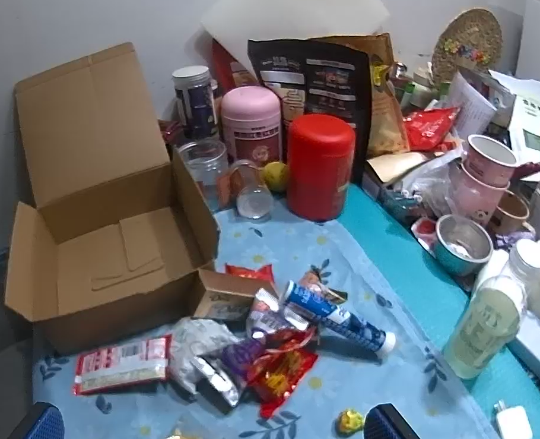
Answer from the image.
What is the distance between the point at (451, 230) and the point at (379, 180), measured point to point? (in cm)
15
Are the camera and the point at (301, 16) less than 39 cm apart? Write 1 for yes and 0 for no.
0
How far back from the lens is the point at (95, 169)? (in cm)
53
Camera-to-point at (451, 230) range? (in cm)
52
